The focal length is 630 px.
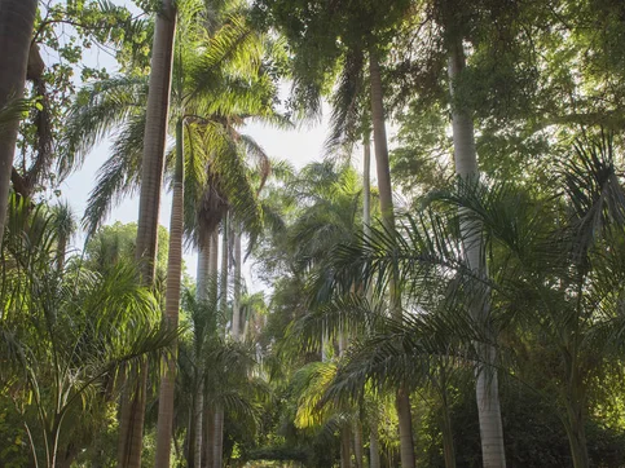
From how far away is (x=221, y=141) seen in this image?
14.9 meters

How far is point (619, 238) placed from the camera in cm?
561

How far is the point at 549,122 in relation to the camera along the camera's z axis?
11.4 m

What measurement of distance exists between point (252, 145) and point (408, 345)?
15.2 meters

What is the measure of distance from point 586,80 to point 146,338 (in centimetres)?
905

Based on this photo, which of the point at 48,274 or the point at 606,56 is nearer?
the point at 48,274

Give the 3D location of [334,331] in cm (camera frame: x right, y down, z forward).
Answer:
(33, 145, 942)

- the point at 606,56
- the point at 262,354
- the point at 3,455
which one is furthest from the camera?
the point at 262,354

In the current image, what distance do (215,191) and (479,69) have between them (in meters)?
12.1

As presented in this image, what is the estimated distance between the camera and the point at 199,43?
13.9 meters

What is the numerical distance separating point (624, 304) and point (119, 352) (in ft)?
17.4

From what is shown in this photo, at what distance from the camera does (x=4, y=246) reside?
6.00 metres

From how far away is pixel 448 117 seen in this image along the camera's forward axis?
35.5ft

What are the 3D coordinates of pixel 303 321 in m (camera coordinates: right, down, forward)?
(-0.13, 1.30, 9.41)

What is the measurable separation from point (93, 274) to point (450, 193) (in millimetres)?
4363

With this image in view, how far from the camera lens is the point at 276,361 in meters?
17.4

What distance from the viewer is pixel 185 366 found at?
16.2 metres

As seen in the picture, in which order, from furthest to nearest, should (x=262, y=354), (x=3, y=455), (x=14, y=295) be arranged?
(x=262, y=354) > (x=3, y=455) > (x=14, y=295)

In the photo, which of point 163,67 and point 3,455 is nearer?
point 163,67

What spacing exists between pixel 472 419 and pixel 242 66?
9.41 m

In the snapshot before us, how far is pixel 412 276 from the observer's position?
6877 millimetres

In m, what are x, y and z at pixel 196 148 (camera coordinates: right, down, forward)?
(-2.52, -1.87, 13.78)

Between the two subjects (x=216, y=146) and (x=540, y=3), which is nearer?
(x=540, y=3)
